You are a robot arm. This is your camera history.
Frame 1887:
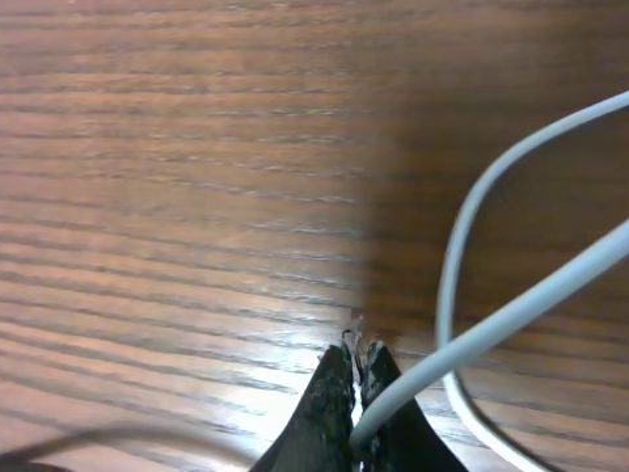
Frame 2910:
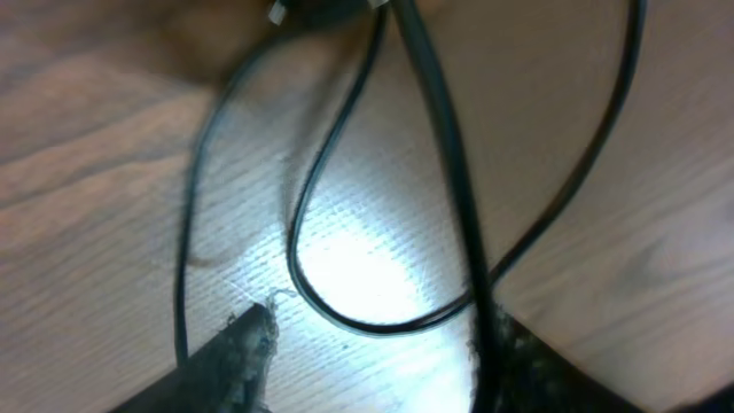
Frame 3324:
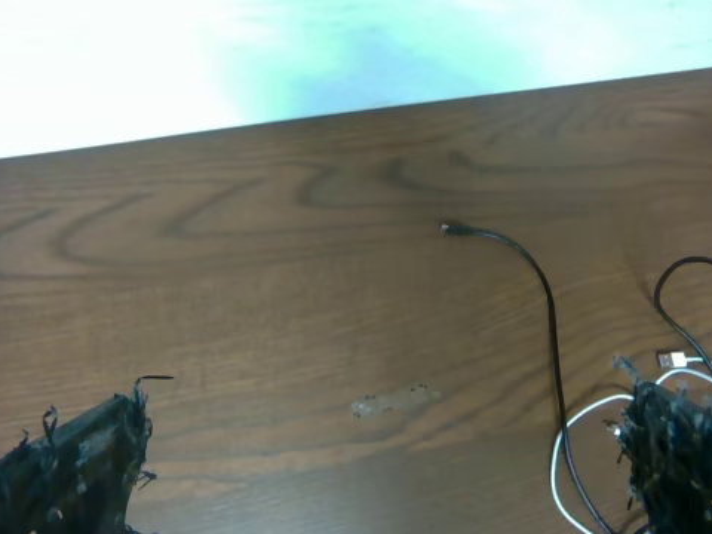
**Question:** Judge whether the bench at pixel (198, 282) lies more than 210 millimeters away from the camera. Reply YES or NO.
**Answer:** YES.

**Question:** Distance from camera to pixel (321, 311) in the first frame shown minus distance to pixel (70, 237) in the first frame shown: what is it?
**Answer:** -20 millimeters.

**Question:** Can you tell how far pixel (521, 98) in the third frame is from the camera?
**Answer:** 544 millimeters.

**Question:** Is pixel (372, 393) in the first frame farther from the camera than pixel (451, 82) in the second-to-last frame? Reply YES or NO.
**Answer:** NO.

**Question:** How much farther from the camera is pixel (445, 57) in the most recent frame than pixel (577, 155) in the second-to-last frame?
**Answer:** 283 millimeters.

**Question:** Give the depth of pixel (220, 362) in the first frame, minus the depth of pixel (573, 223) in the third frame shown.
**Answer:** -373 millimeters.

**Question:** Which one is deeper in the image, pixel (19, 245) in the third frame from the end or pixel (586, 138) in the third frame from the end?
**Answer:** Pixel (19, 245) in the third frame from the end.

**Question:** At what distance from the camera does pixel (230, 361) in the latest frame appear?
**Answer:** 446 millimeters.

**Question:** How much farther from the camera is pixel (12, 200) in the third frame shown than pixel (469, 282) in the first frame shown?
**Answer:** 383 millimeters.

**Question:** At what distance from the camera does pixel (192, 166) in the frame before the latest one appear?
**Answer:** 155 millimeters.

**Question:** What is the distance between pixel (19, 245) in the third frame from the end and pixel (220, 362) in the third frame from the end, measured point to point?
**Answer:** 77 millimeters.

